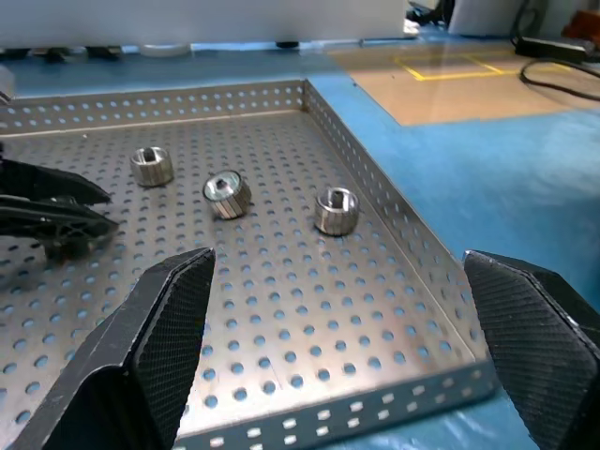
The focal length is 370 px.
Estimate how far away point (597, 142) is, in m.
0.41
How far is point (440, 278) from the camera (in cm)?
23.1
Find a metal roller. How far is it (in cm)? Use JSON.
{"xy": [228, 194], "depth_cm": 28.1}
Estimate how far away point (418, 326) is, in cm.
21.6
